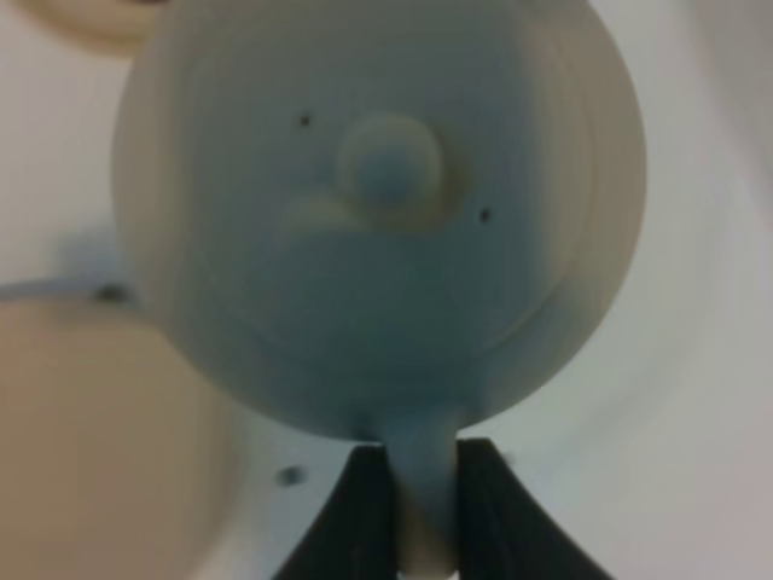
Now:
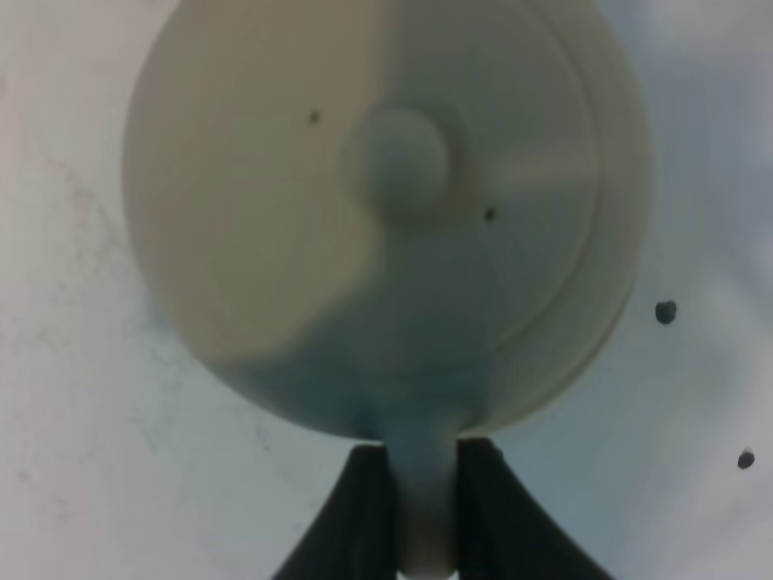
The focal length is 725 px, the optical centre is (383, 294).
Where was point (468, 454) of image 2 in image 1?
on the gripper
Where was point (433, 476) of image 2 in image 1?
moved
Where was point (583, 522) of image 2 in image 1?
out of view
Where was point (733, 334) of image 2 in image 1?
hidden
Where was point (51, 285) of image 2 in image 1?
out of view
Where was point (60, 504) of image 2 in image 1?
out of view
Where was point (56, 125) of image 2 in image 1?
out of view
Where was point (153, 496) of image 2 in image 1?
out of view
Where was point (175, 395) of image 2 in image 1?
out of view
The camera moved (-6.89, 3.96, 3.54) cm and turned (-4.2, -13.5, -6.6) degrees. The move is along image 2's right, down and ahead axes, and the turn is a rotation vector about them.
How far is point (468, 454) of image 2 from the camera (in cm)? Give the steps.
Match in image 1: it moves with the camera, so can't triangulate
Depth ≈ 10.8 cm
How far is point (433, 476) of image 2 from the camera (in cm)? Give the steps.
Match in image 1: it moved, so can't triangulate
Depth ≈ 10.5 cm
